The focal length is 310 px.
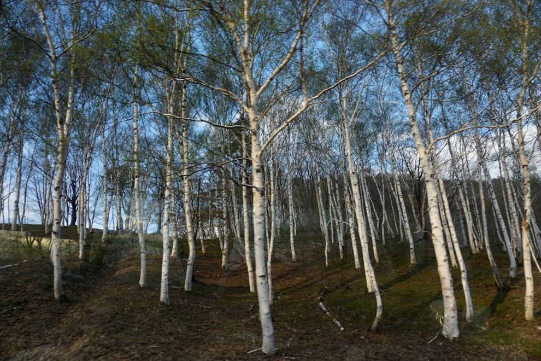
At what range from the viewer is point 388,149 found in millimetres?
18139

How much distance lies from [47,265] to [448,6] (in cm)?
1395

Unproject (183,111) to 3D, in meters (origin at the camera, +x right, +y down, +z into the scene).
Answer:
(-2.68, -2.12, 9.63)

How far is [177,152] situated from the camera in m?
9.44

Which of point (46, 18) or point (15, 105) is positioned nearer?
point (46, 18)

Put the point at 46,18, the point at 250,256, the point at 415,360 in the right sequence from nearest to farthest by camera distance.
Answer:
the point at 415,360 → the point at 46,18 → the point at 250,256

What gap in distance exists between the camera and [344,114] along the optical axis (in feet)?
32.2

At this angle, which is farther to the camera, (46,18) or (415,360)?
(46,18)

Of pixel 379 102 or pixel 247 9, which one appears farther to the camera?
pixel 379 102

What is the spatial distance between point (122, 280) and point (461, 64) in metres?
13.6

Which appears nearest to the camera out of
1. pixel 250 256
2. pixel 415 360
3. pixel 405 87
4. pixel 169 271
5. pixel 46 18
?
pixel 415 360

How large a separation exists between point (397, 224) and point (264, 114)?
1296 inches

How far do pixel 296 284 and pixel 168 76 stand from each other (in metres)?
9.72

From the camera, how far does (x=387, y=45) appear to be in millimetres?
6127

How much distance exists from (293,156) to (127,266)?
9514 mm

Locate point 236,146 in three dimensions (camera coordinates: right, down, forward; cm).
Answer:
(-142, -142, 1317)

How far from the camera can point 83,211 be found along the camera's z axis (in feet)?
47.1

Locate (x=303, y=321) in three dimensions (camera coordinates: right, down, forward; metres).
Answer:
(0.89, 3.78, 8.34)

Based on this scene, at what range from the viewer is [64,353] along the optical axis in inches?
215

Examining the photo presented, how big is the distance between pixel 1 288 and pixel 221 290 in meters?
6.94

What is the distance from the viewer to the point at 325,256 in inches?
621

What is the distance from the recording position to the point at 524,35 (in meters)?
7.88

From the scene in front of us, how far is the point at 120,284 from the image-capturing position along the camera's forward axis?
1087 cm
